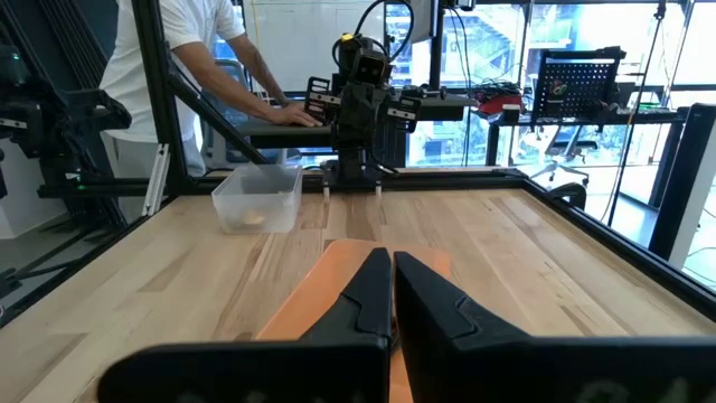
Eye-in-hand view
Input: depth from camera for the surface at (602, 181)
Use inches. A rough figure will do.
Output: 134 inches
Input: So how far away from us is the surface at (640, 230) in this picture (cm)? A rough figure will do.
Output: 255 centimetres
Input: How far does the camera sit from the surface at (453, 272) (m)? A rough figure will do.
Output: 0.46 metres
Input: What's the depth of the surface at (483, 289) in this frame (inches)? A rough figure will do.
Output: 17 inches
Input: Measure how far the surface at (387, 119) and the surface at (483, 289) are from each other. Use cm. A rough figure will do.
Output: 31 centimetres
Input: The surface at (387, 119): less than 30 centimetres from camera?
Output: No
